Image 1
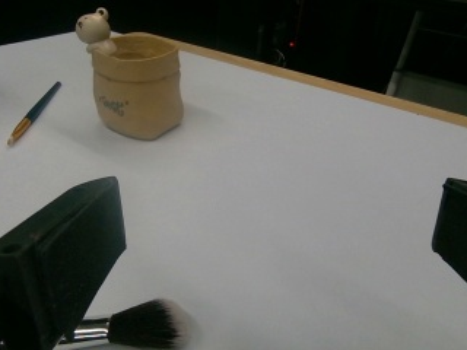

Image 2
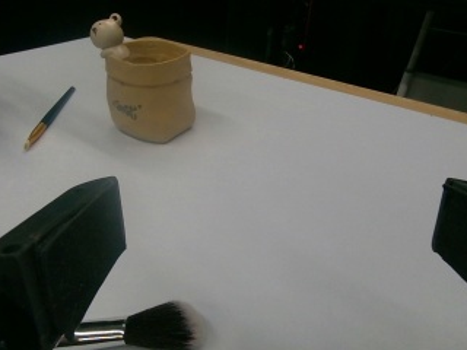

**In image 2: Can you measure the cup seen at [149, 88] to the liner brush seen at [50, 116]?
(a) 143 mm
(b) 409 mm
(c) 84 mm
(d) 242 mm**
a

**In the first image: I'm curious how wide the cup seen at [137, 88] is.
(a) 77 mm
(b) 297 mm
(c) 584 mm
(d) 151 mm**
a

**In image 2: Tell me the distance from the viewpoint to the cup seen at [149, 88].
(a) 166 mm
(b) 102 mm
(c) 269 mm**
c

